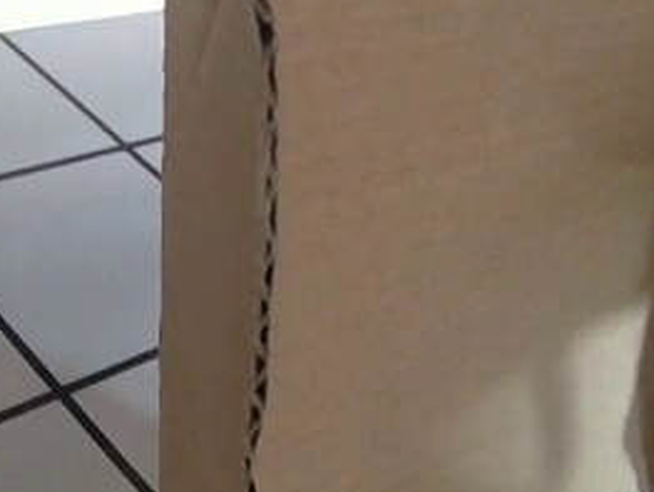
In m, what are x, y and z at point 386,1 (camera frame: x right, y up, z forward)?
(0.007, 0.028, 0.114)

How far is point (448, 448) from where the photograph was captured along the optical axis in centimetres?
15.9

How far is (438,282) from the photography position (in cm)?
14.1

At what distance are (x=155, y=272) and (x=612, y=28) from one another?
0.708ft

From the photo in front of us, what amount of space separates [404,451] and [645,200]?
0.066 meters

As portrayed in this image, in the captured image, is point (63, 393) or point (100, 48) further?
point (100, 48)

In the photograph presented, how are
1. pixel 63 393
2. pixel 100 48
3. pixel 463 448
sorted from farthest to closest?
pixel 100 48, pixel 63 393, pixel 463 448

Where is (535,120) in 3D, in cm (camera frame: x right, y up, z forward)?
(2.9, 1.8, 14.5)

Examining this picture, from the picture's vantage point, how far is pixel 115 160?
38.6 cm

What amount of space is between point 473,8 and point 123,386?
0.195 metres

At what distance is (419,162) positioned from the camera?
0.129m

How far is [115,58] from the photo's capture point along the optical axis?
1.477 feet

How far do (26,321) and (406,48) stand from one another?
212 millimetres

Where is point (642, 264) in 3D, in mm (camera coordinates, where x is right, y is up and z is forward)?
(57, -4, 187)

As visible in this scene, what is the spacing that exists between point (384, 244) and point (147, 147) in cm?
28.4

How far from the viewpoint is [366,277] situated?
0.130m

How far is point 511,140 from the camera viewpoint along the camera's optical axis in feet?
0.468

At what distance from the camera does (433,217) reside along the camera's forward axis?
0.136 m

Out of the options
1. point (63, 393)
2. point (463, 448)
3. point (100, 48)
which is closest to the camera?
point (463, 448)

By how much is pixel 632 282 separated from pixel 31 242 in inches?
8.36

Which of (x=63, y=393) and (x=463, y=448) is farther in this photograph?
(x=63, y=393)

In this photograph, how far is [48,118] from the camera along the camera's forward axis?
393mm
